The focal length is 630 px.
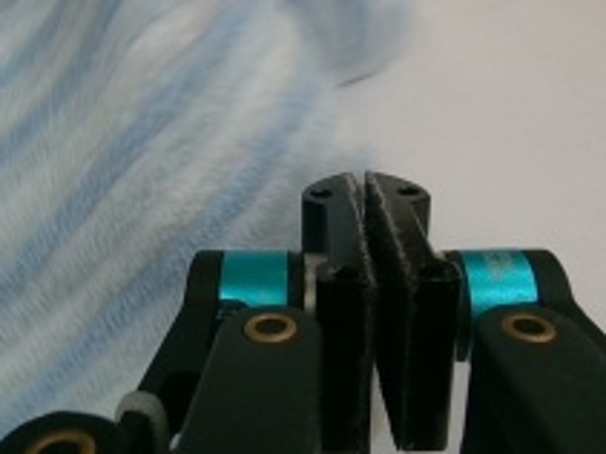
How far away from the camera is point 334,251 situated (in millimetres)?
88

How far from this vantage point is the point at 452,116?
0.621 feet

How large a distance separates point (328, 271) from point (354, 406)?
1.8 cm

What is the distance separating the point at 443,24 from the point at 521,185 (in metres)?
0.073

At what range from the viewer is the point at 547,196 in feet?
0.560

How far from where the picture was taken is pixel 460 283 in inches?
3.18

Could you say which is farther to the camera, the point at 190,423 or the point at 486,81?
the point at 486,81

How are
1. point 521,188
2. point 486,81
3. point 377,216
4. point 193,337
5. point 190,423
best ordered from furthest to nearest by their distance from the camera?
point 486,81
point 521,188
point 377,216
point 193,337
point 190,423

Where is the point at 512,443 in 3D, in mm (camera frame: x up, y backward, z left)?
(-22, -63, -21)

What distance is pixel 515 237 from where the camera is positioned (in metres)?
0.164

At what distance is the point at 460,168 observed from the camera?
0.178m

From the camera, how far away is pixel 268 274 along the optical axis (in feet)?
0.285

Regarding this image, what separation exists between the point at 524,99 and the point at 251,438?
0.543ft

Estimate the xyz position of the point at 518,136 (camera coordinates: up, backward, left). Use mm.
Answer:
(27, -183, -63)

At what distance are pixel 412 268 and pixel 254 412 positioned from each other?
0.107 ft

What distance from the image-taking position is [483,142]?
18.3cm

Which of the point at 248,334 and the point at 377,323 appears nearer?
the point at 248,334
